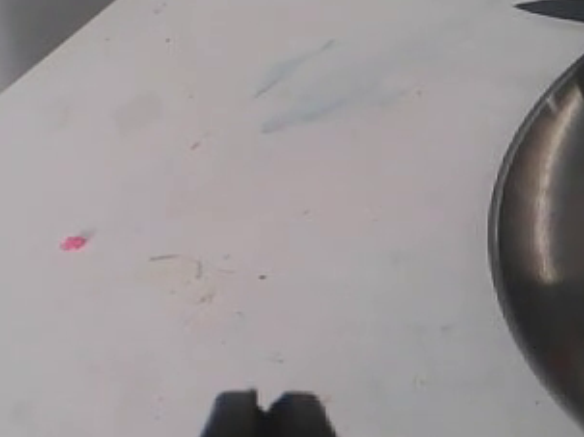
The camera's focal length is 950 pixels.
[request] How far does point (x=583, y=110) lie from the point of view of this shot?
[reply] Point (x=583, y=110) lies at roughly 40.7 cm from the camera.
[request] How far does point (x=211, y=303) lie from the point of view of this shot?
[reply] Point (x=211, y=303) lies at roughly 42.0 cm from the camera.
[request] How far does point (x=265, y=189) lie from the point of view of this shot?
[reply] Point (x=265, y=189) lies at roughly 45.3 cm from the camera.
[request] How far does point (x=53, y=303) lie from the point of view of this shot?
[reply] Point (x=53, y=303) lies at roughly 45.1 cm from the camera.
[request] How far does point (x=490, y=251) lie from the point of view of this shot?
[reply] Point (x=490, y=251) lies at roughly 37.0 cm from the camera.
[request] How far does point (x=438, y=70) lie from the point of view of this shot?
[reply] Point (x=438, y=70) lies at roughly 46.7 cm from the camera.
